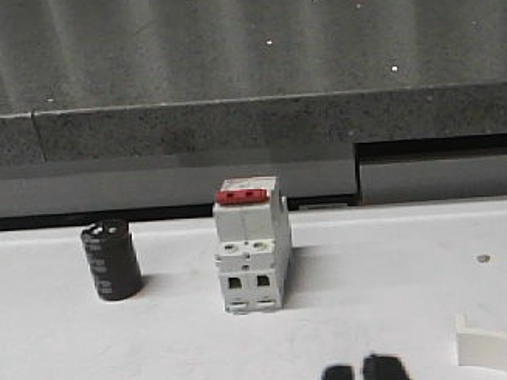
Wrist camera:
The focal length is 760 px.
If a robot asked for the item further left, in the camera's view, chose wrongly, which did it take, the breaker or the cylinder at (109, 252)? the breaker
Would shifting the breaker to the left, in the camera's view, reduce its clearance from the cylinder at (109, 252)? yes
